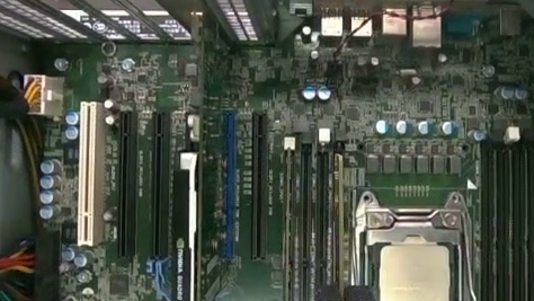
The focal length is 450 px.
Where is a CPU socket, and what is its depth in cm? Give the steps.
Pixel: (416, 275)
Opposite edges: (351, 265), (472, 267)
Size in the image = √((472 − 351)² + (267 − 265)²) = 121 px
Actual size ≈ 7.6 cm
Depth = focal length × actual size ÷ size in the image = 450 × 7.6 ÷ 121 = 28.3 cm
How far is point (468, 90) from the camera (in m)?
0.285
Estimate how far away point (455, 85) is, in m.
0.285
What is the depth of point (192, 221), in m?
0.209
